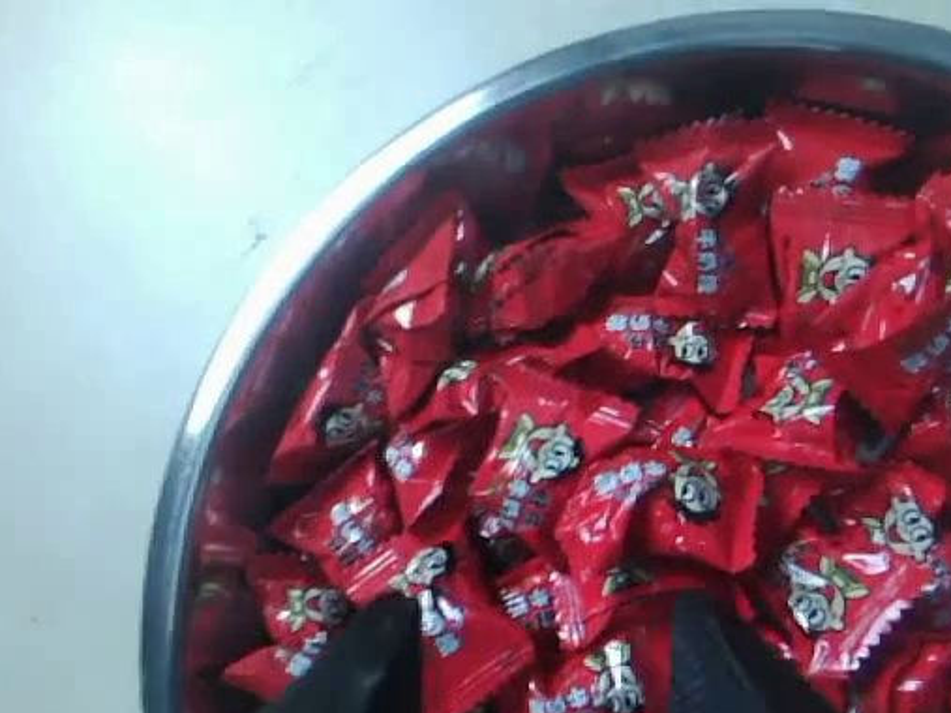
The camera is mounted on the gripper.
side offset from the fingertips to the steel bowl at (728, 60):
36 millimeters to the right
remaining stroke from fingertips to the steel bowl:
92 millimeters
